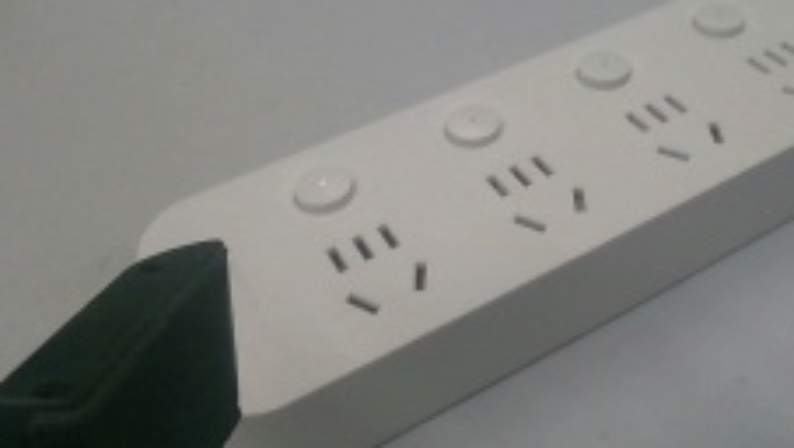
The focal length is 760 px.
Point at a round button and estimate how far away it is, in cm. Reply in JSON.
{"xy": [327, 187], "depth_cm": 18.3}
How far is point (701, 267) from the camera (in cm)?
19.9
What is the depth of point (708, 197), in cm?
18.0
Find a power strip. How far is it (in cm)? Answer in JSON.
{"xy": [445, 243], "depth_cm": 17.1}
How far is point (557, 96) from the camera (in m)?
0.20
